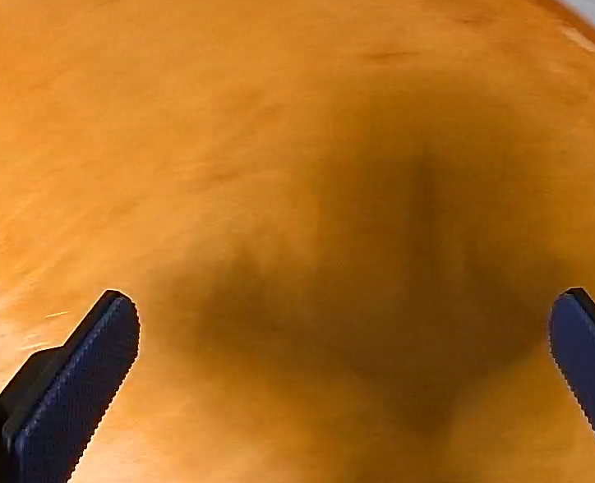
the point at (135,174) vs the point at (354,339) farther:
The point at (135,174).
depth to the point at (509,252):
0.184 m.
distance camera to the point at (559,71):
0.221 m.
